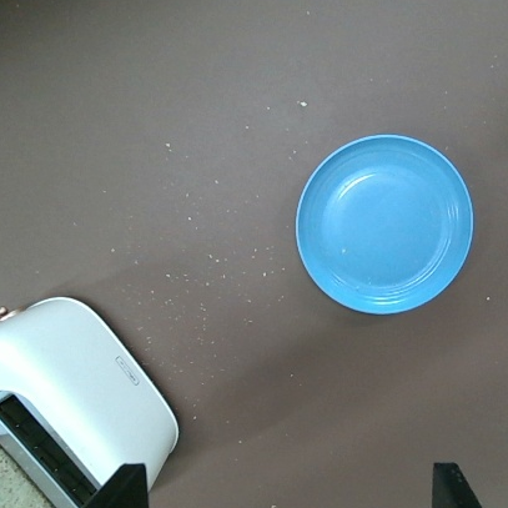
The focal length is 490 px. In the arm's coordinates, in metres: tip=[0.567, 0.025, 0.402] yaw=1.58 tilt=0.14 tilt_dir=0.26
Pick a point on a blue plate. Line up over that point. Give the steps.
Blue plate: at (386, 211)
Spot straight below the gripper: (301, 267)
Error right in the image ≈ 0.099 m
Error up in the image ≈ 0.062 m
Image right, in the arm's axes = (cos(yaw), sin(yaw)) = (cos(1.58), sin(1.58)) = (-0.009, 1.000)
Image up, in the arm's axes = (-sin(yaw), cos(yaw)) = (-1.000, -0.009)
Move = error right · image right + error up · image up = 0.099 · (-0.009, 1.000) + 0.062 · (-1.000, -0.009) = (-0.063, 0.098) m
Goal = tip + move = (0.567, 0.025) + (-0.063, 0.098) = (0.504, 0.123) m
Distance to move = √((-0.063)² + 0.098²) = 0.117 m
Already lined up (within 0.02 m)? 0.117 ≥ 0.02, so no
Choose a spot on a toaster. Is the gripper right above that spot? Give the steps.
Toaster: at (45, 380)
Spot straight below the gripper: (301, 267)
Error right in the image ≈ -0.222 m
Error up in the image ≈ -0.066 m
Image right, in the arm's axes = (cos(yaw), sin(yaw)) = (cos(1.58), sin(1.58)) = (-0.009, 1.000)
Image up, in the arm's axes = (-sin(yaw), cos(yaw)) = (-1.000, -0.009)
Move = error right · image right + error up · image up = -0.222 · (-0.009, 1.000) + (-0.066) · (-1.000, -0.009) = (0.068, -0.221) m
Goal = tip + move = (0.567, 0.025) + (0.068, -0.221) = (0.635, -0.196) m
Distance to move = √(0.068² + (-0.221)²) = 0.231 m
Lined up (within 0.02 m)? 0.231 ≥ 0.02, so no
